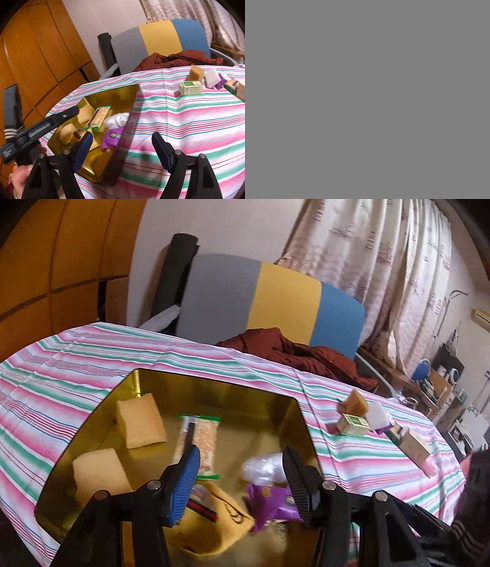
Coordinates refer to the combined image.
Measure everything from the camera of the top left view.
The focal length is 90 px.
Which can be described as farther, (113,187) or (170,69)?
(170,69)

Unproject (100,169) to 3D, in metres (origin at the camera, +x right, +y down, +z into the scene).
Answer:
(-0.046, 0.134, 0.165)

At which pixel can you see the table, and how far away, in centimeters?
(191,122), 16.2 centimeters

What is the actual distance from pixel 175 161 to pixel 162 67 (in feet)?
1.822

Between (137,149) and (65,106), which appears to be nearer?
(137,149)

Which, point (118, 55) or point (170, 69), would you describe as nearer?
point (170, 69)

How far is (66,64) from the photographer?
0.891m

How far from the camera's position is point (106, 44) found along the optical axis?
996 millimetres

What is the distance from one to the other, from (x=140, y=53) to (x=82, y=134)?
0.952 m

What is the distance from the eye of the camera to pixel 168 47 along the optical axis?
71.1 centimetres

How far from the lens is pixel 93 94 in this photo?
1.234 feet

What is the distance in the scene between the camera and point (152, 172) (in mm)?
125

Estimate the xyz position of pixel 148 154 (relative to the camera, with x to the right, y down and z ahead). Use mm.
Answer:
(50, 87, 154)

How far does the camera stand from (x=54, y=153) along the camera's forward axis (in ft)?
0.645

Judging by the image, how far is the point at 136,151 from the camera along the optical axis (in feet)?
0.561

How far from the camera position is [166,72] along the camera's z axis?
1.232 feet

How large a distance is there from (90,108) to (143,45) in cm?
84.9

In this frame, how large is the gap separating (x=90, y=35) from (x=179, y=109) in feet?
4.931

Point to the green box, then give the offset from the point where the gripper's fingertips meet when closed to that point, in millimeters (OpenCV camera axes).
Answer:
(190, 90), offset (189, -82, 77)
